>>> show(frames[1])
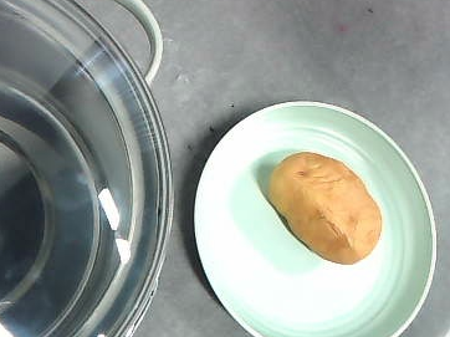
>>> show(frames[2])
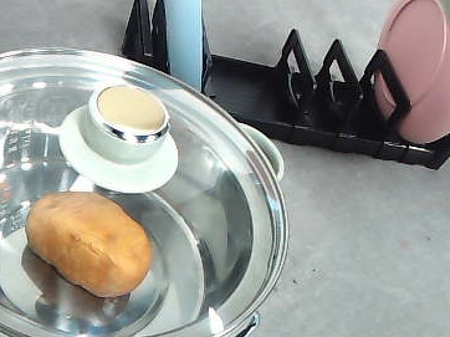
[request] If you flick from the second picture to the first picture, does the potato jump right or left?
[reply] Right.
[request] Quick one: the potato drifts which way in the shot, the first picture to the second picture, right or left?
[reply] Left.
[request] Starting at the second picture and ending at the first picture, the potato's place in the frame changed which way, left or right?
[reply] Right.
